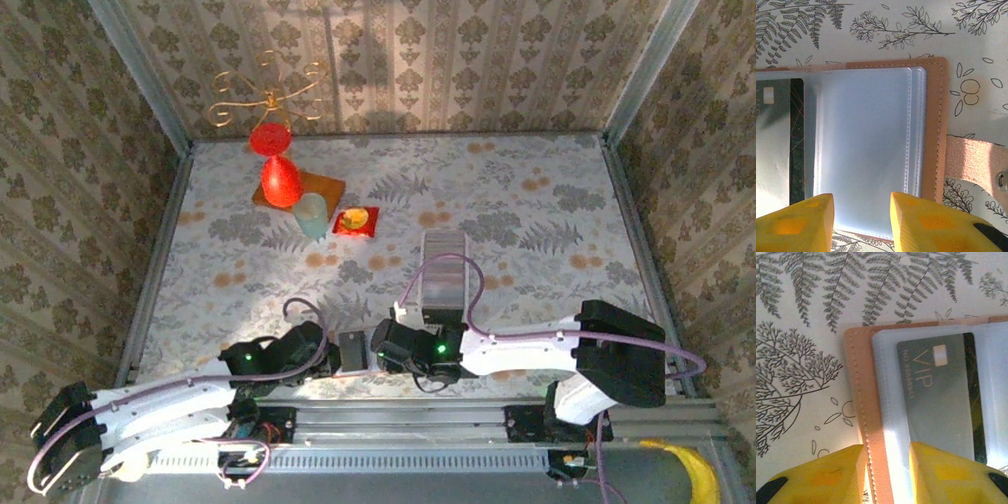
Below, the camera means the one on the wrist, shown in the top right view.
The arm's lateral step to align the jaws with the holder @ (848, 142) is 0.3 inches left.
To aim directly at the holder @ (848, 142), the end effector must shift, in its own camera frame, up.
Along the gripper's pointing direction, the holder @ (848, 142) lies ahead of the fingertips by 1.4 inches.
